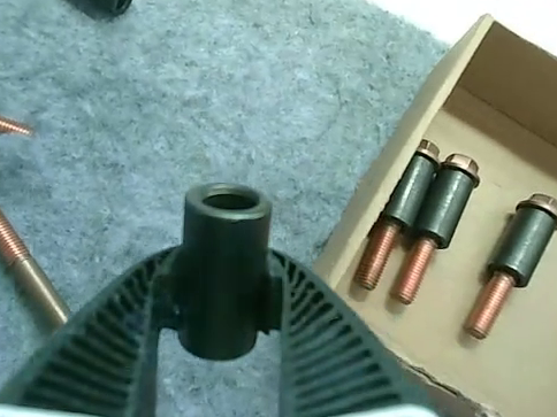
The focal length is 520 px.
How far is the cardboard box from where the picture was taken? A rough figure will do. 10 inches
